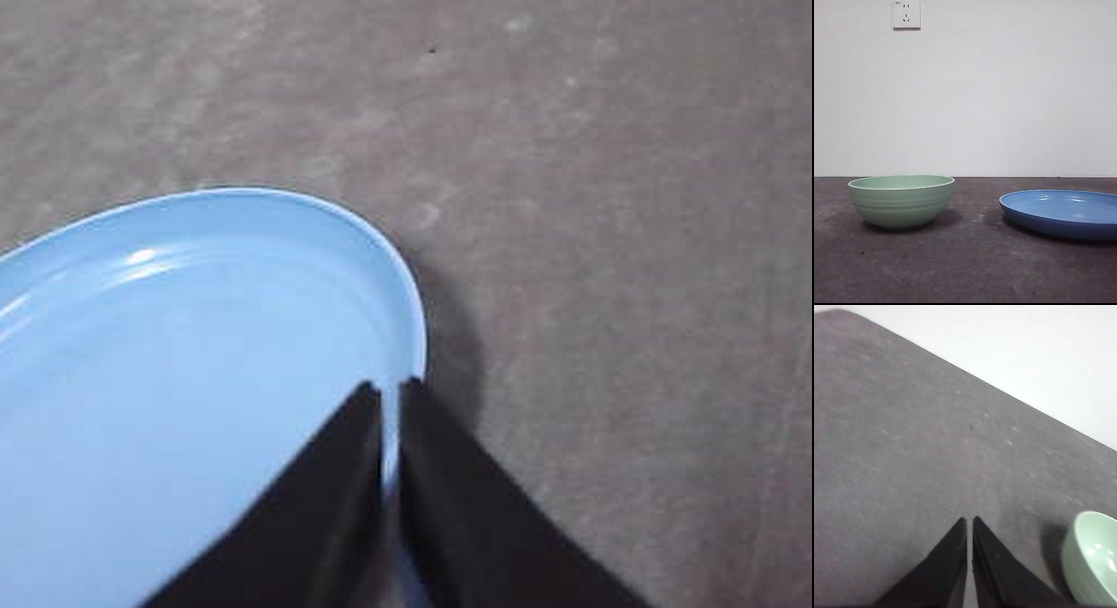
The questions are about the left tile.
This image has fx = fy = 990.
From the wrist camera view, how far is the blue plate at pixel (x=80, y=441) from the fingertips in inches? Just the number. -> 8.4
